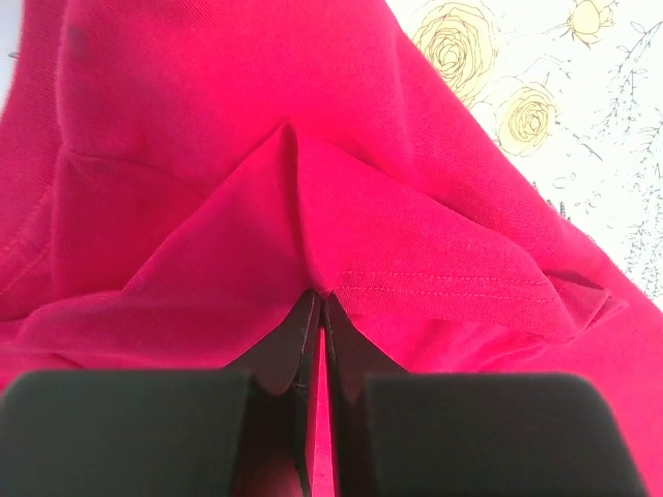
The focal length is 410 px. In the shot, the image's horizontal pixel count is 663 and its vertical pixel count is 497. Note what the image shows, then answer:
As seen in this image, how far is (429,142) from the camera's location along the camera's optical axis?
135 millimetres

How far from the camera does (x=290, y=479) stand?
6.5 cm

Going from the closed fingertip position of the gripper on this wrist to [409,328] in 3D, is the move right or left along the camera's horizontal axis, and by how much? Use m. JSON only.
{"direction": "right", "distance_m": 0.035}

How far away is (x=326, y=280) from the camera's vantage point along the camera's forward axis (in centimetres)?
13.6

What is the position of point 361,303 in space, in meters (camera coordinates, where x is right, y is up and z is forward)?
(0.013, -0.018, 0.141)

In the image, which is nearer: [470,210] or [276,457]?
[276,457]

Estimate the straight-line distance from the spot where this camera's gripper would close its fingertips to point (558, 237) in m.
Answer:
0.10

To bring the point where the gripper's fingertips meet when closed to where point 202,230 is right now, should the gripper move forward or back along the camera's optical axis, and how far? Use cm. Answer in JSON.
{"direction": "back", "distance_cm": 2.6}

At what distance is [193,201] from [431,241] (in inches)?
3.07

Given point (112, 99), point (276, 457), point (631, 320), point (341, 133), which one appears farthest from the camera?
point (631, 320)

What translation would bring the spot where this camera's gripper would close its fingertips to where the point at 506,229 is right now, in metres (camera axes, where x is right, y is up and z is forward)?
(0.070, 0.027, 0.002)

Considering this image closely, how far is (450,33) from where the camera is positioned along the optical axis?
5.17 inches

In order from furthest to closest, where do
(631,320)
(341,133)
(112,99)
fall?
(631,320)
(341,133)
(112,99)

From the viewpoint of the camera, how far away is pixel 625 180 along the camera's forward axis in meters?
0.18

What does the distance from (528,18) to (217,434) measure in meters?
0.16

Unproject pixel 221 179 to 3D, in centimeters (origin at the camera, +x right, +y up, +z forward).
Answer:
(-3.1, 2.2, 12.4)

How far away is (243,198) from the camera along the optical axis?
0.12 m

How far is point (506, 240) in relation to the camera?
5.63 inches

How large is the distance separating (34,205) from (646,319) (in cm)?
26.9

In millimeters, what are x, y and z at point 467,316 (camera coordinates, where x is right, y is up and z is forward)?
(52, -23, 146)

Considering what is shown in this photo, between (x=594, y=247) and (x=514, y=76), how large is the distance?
9.0 cm

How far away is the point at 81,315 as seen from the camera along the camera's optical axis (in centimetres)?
12.1

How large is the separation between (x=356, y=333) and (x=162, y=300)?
6.5 centimetres

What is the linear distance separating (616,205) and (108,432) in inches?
8.44

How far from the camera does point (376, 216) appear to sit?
0.13m

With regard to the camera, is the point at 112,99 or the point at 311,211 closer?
the point at 112,99

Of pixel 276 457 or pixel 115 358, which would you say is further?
pixel 115 358
